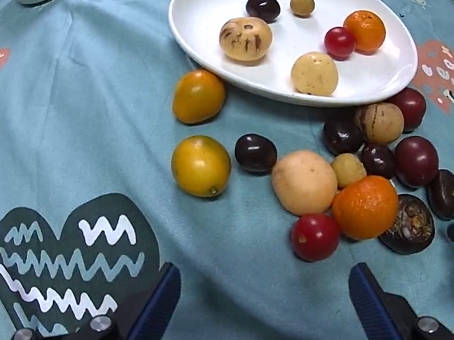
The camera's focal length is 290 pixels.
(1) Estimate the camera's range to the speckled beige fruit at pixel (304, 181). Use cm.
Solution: 18.1 cm
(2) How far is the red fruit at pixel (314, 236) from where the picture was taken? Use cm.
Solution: 17.0 cm
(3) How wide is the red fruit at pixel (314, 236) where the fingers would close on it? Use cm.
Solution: 3.0 cm
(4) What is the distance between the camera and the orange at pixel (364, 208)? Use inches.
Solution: 6.6 in
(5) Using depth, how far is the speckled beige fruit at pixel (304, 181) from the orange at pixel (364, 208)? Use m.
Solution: 0.041 m
